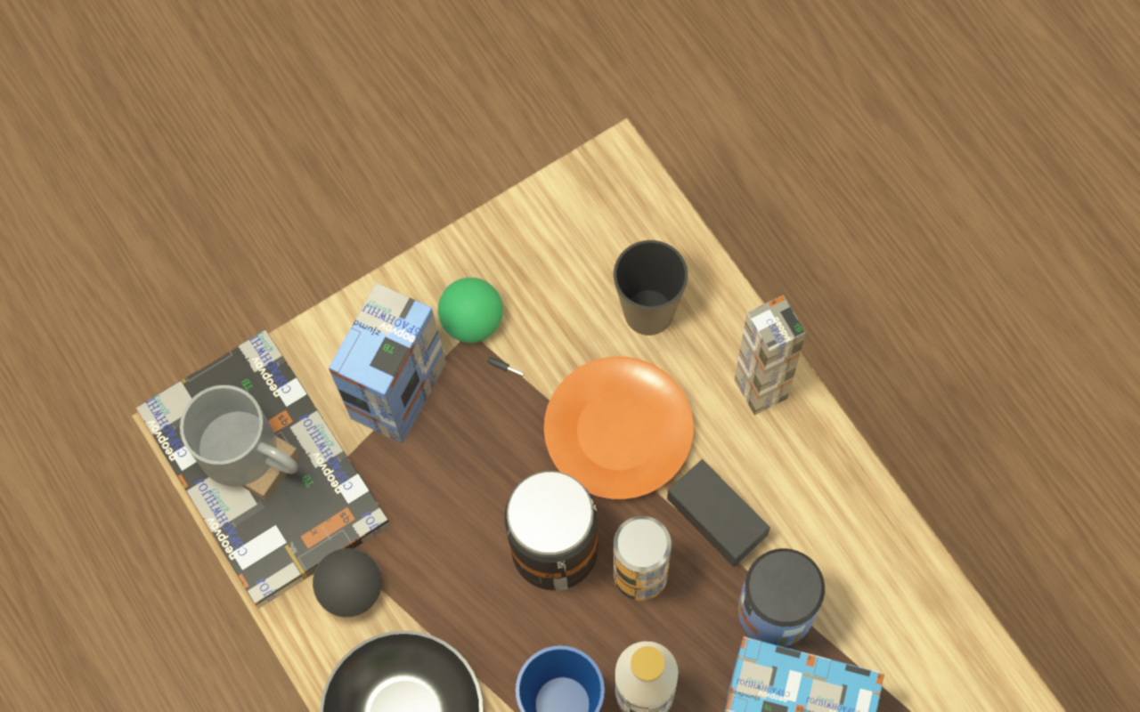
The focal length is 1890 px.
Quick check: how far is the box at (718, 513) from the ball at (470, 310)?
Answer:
It comes to 0.32 metres.
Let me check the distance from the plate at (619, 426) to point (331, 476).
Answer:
Just about 0.29 metres.
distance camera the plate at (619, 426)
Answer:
About 1.91 metres from the camera.
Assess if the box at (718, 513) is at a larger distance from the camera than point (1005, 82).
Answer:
no
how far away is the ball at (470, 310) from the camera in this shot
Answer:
It's about 1.89 metres away.
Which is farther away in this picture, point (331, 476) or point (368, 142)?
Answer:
Point (368, 142) is further away.
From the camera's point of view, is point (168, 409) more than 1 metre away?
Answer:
yes
